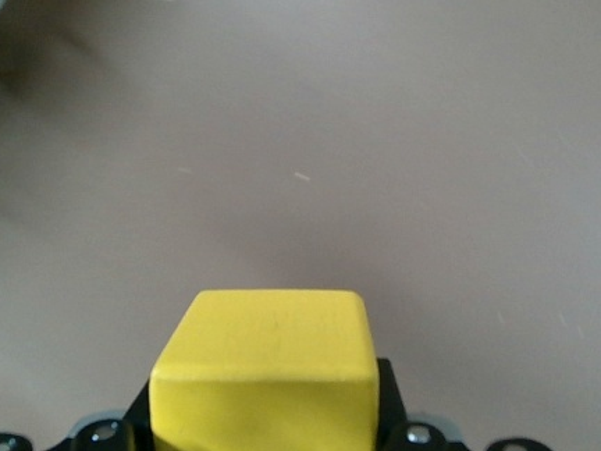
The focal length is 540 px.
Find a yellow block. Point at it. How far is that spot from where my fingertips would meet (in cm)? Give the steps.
Where the fingertips would meet: pixel (279, 387), depth ≈ 16.4 cm
Yellow block: pixel (266, 384), depth ≈ 12.1 cm
Forward = object depth − fingertip depth = 12.1 − 16.4 = -4.3 cm
Right of the fingertips ≈ 0.0 cm
Down from the fingertips ≈ -1.6 cm
Total distance = √(forward² + right² + down²) = √((-4.3)² + 0.0² + (-1.6)²) = 4.6 cm
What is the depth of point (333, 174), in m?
0.467
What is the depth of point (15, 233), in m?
0.490
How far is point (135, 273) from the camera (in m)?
0.492
